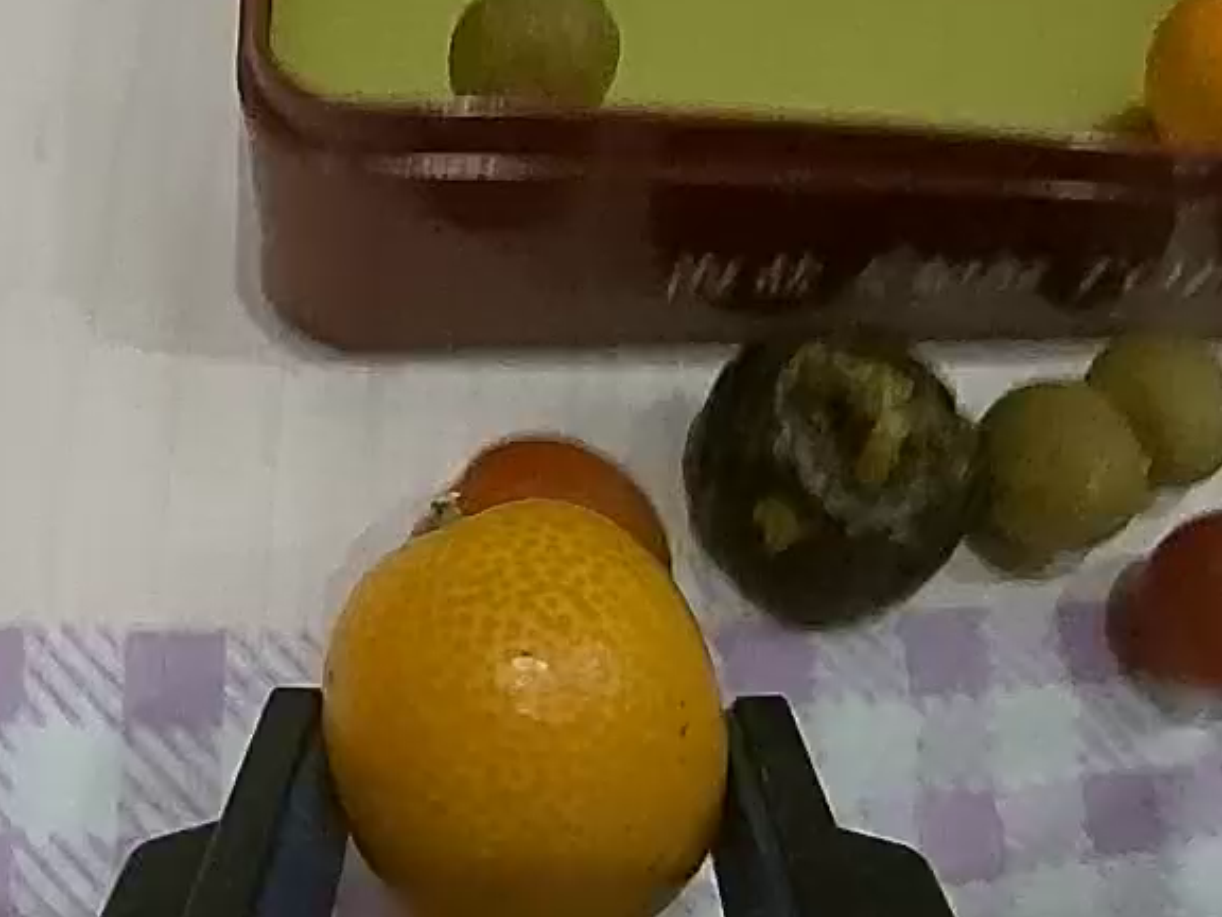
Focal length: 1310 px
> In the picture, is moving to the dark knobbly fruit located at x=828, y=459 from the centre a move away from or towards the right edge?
towards
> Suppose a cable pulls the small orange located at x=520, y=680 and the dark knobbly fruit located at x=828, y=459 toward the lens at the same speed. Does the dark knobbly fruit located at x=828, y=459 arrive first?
no
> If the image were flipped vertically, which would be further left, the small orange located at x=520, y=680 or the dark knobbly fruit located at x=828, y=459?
the small orange
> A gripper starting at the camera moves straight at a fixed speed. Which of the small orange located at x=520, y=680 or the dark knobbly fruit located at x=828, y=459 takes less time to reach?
the small orange
